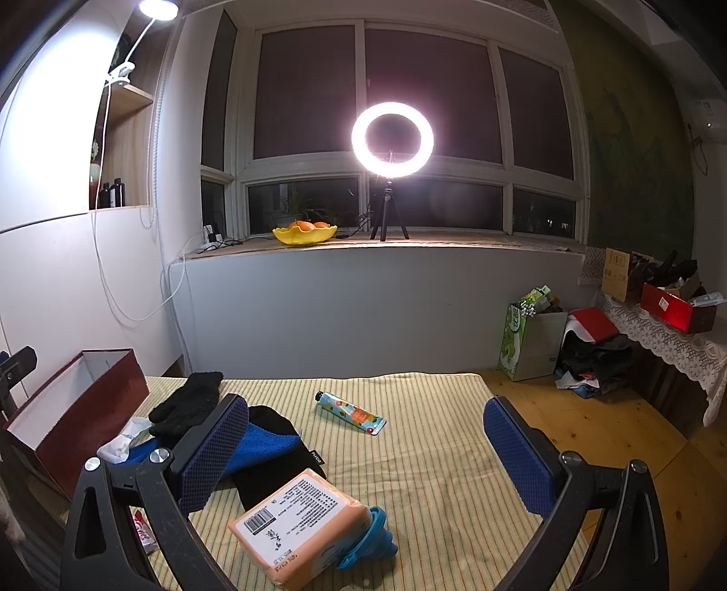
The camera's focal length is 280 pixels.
Nearer to camera: the spot at pixel (265, 476), or the point at (299, 169)? Tell me briefly.
Answer:
The spot at pixel (265, 476) is closer to the camera.
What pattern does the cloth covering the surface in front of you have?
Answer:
It has thin stripes running along it.
From this vantage point, how far off is the point at (407, 242)? (Unit: inches) A rough figure will do. Tell me briefly.
Answer:
It's 33in away.
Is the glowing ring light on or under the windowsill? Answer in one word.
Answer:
On
What's the depth of the point at (452, 392) in this frame? (Unit: inches) A rough figure will do. Tell me briefly.
Answer:
Roughly 17in.
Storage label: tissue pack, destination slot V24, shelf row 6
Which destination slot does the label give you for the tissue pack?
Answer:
The label gives destination slot V24 for the tissue pack.
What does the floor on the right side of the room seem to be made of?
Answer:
The floor seems to be made of wood.
Is the striped cloth at pixel (432, 455) nearer to the point the photo was taken from than the orange wrapped pack at pixel (305, 528)? Write 1 for yes and 0 for no.
Answer:
0
